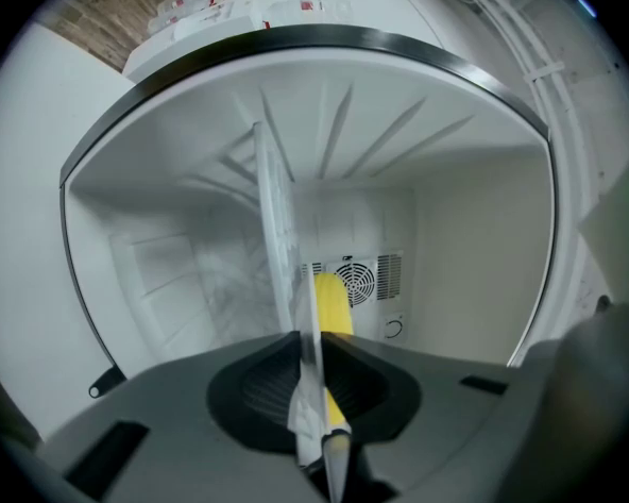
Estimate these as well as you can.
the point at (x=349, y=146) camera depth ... 11.7 cm
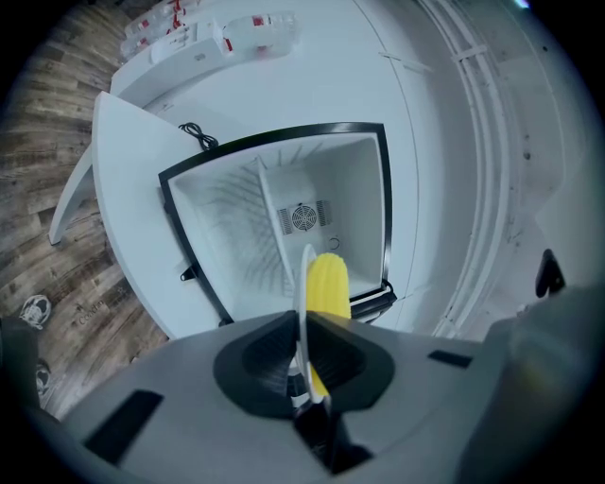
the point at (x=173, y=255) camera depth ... 23.7 cm
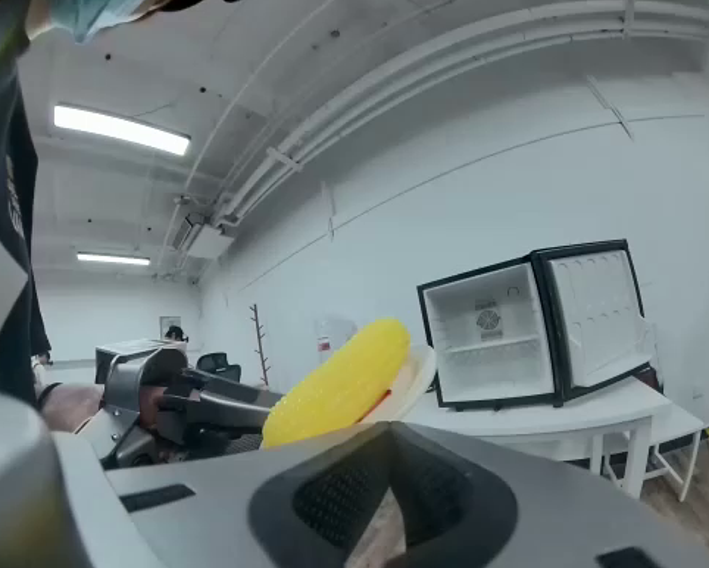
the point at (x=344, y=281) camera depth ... 193.0 cm
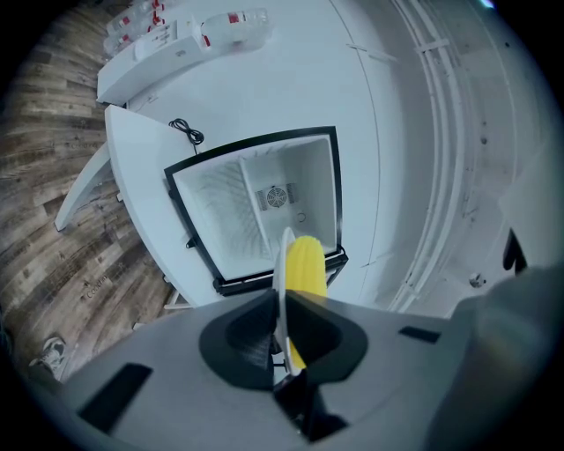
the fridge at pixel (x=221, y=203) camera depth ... 51.6 cm
